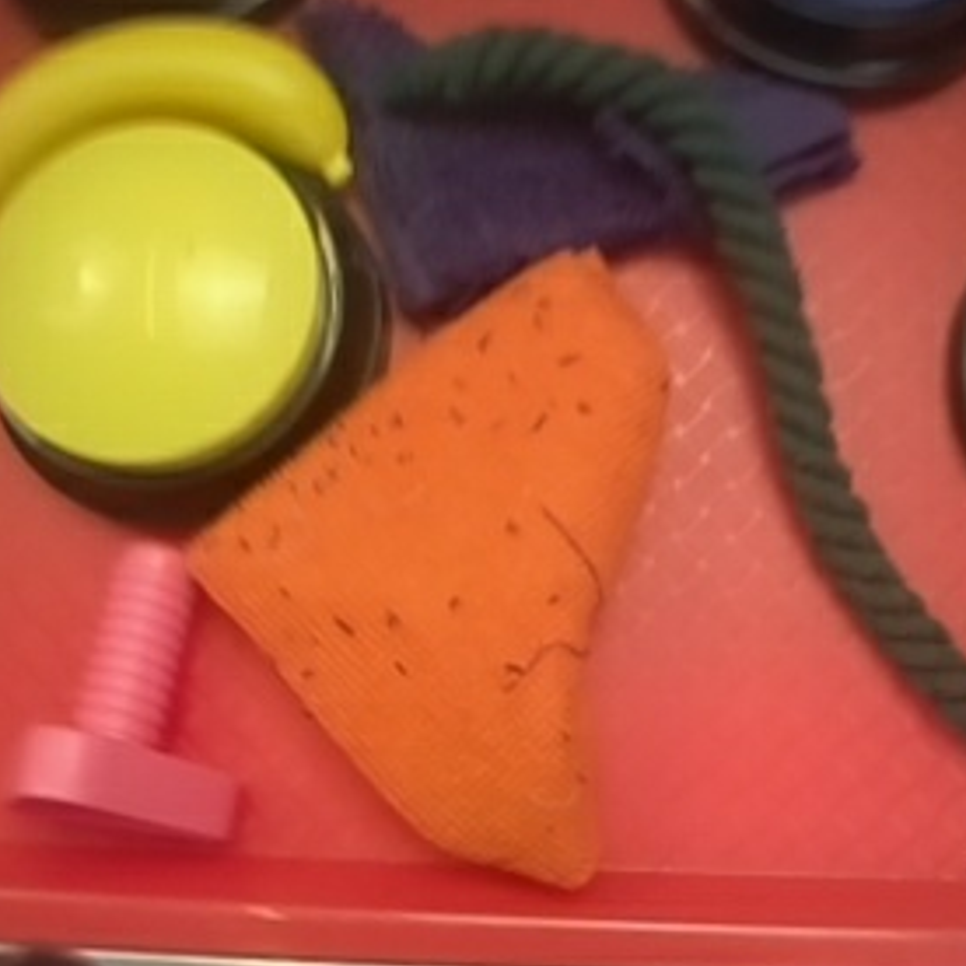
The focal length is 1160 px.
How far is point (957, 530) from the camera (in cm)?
25.1
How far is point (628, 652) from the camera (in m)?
0.247
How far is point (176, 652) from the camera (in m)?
0.238
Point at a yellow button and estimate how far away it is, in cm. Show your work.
Position in the image: (152, 274)
Opposite edges: (150, 124), (150, 474)
Size in the image = 474 - 124 = 350 px
Actual size ≈ 7.2 cm
Distance from the camera = focal length * actual size / size in the image = 1160 * 7.2 / 350 = 23.9 cm
